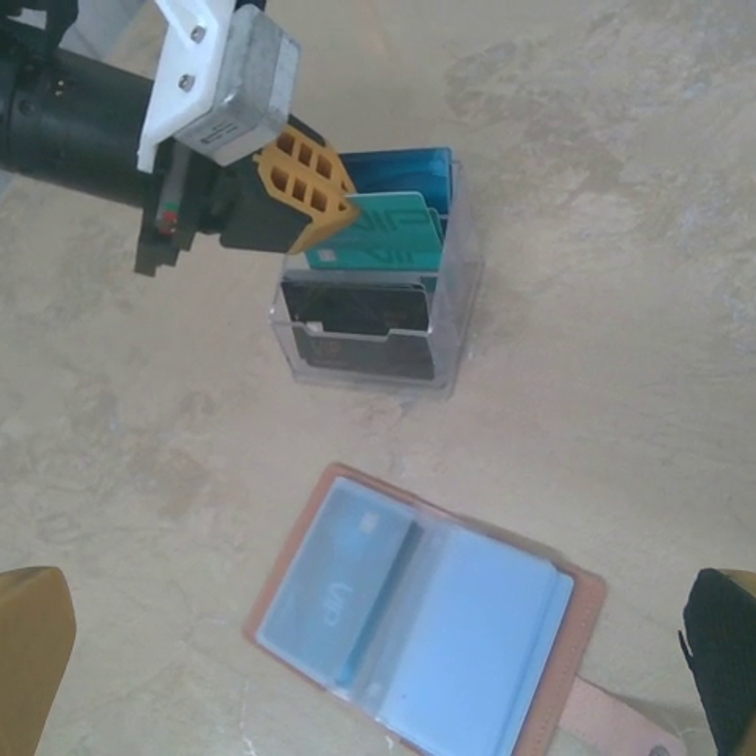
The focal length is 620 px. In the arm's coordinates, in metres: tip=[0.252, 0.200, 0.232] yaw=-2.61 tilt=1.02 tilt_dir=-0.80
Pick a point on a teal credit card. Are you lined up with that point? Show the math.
Teal credit card: pixel (396, 235)
Spot straight below the gripper: (556, 677)
Gap right in the picture ≈ -0.050 m
Gap up in the picture ≈ 0.214 m
Picture right, in the arm's axes = (cos(yaw), sin(yaw)) = (cos(-2.61), sin(-2.61)) = (-0.862, -0.507)
Picture up, in the arm's axes = (-sin(yaw), cos(yaw)) = (0.507, -0.862)
Move = gap right × picture right + gap up × picture up = -0.050 × (-0.862, -0.507) + 0.214 × (0.507, -0.862) = (0.152, -0.159) m
New position = tip + move = (0.252, 0.200) + (0.152, -0.159) = (0.404, 0.041) m
Length of the move = √(0.152² + (-0.159)²) = 0.220 m
Lined up (within 0.02 m)? 0.220 ≥ 0.02, so no
